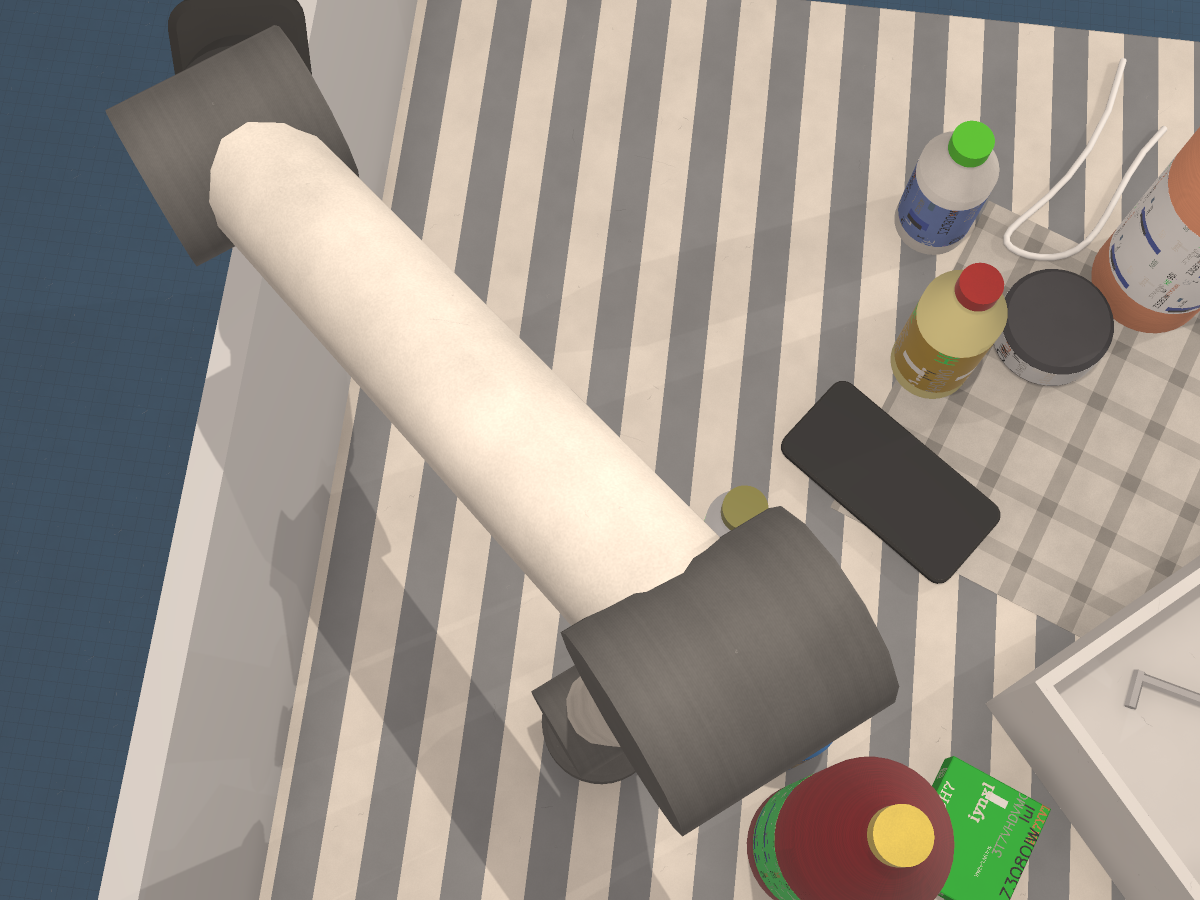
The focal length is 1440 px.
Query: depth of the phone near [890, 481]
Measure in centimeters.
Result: 106.6
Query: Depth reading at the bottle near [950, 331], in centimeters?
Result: 98.5
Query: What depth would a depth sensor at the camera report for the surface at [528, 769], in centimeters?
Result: 101.3
